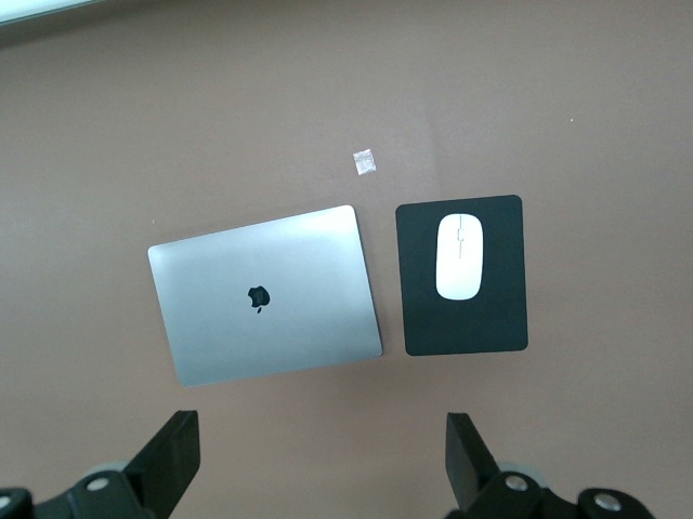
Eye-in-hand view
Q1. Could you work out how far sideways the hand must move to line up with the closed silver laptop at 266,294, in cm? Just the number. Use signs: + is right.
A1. -10.5

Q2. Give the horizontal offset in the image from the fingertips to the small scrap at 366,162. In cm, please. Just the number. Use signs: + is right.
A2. 3.2

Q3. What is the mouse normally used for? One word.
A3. Pointing

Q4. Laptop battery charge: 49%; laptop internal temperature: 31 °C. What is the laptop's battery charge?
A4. 49%

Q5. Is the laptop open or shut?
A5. It is shut.

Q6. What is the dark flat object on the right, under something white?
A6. It is a dark rectangular pad with rounded corners.

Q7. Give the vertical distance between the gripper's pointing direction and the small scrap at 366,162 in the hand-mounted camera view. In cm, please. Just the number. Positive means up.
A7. 16.2

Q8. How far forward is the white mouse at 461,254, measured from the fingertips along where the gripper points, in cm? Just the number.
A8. 39.5

